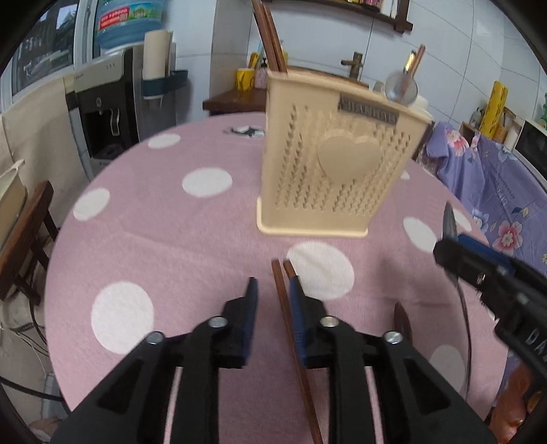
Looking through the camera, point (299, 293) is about 0.101 meters away.
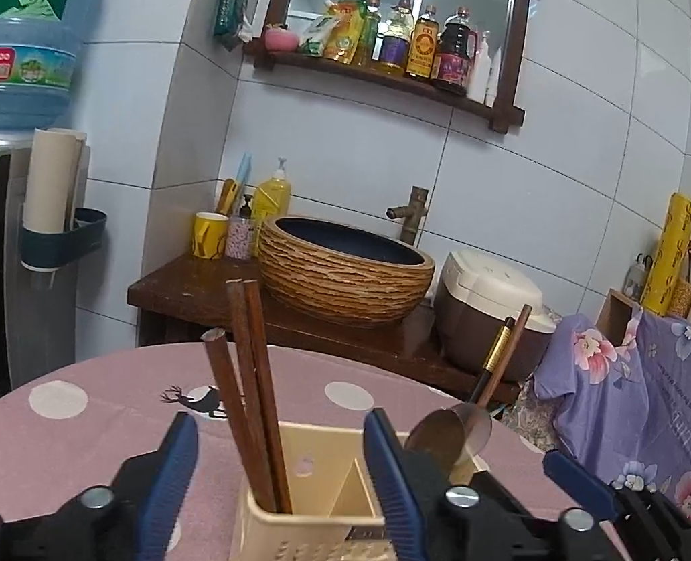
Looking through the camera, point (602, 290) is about 1.183 meters away.
